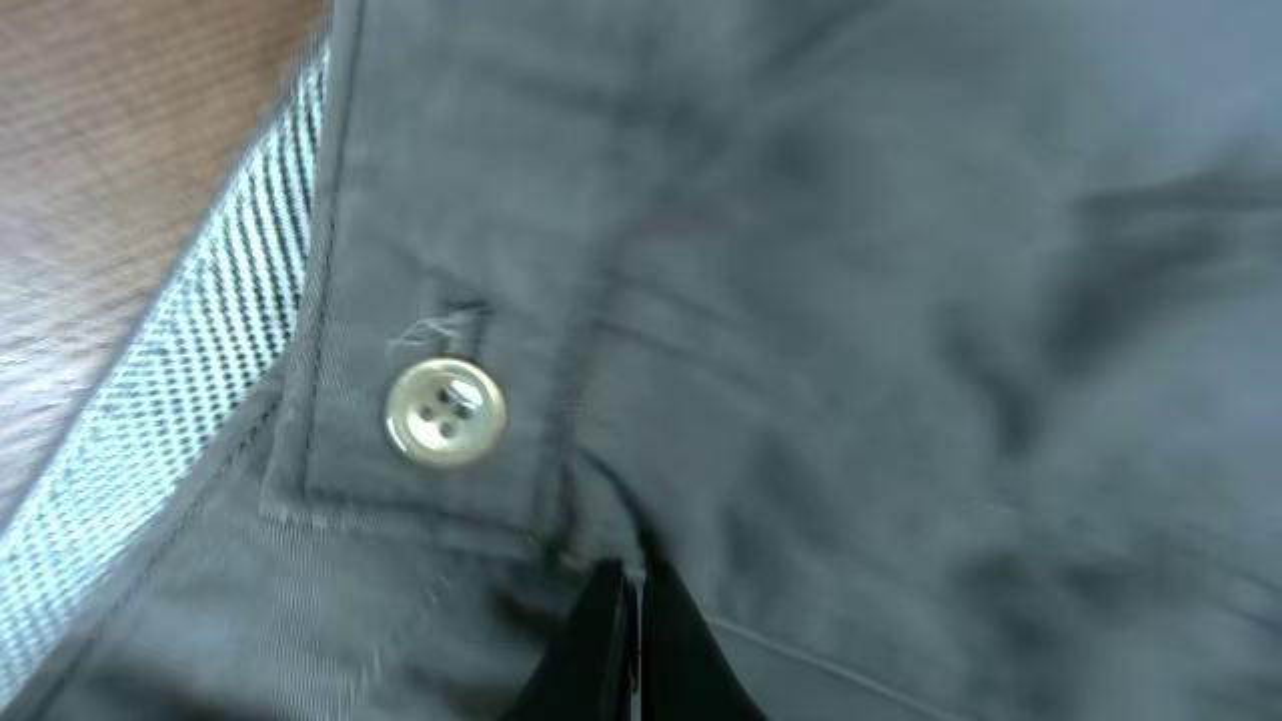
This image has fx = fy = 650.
[request] What width must the gripper clear to close on the button?
[reply] 16 mm
